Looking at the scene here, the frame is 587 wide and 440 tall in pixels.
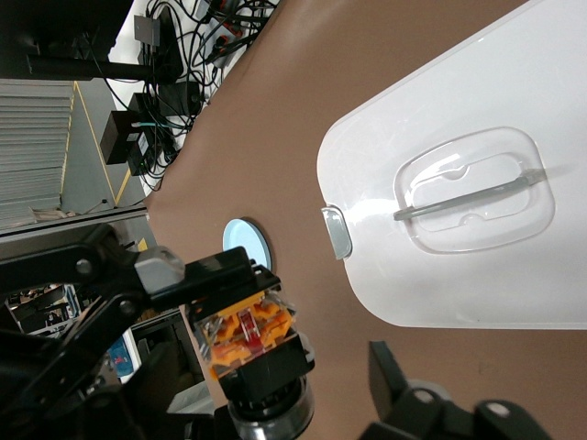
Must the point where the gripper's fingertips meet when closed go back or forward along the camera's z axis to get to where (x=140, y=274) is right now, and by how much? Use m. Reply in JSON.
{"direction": "forward", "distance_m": 0.073}

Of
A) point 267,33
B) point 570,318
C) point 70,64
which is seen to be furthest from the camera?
point 70,64

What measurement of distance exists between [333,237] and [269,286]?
18.5 centimetres

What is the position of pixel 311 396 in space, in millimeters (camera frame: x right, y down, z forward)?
(12, 132, 266)

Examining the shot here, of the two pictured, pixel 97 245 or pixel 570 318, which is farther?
pixel 570 318

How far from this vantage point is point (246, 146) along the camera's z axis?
2.593 feet

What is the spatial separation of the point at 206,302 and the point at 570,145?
27.5 cm

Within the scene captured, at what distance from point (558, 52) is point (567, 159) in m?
0.07

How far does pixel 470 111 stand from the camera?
28.8cm

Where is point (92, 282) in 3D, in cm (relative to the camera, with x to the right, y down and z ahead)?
(-13.5, 4.1, 23.4)

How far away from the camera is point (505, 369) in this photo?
0.46m

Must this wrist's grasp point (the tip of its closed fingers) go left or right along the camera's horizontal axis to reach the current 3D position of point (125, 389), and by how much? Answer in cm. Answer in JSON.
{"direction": "left", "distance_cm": 4.5}

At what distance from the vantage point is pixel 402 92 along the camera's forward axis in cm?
32.6

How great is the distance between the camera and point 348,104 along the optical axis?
1.846 ft

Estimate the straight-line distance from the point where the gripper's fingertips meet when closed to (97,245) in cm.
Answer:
14.5

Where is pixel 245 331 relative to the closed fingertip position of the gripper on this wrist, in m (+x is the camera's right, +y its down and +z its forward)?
(-0.023, 0.014, 0.075)

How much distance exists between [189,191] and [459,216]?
869 mm

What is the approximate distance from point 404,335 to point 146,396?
20.33 inches

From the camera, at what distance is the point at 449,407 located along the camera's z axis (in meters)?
0.11

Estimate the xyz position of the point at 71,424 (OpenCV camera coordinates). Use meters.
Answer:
(-0.065, 0.059, 0.102)

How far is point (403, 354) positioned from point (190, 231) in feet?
2.45

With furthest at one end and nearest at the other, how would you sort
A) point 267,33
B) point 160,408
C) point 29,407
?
point 267,33 → point 29,407 → point 160,408

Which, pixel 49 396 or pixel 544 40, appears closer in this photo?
pixel 49 396

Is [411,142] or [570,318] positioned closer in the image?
[570,318]

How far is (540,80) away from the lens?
249 millimetres

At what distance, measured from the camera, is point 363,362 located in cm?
64.9

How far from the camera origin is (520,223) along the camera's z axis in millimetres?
278
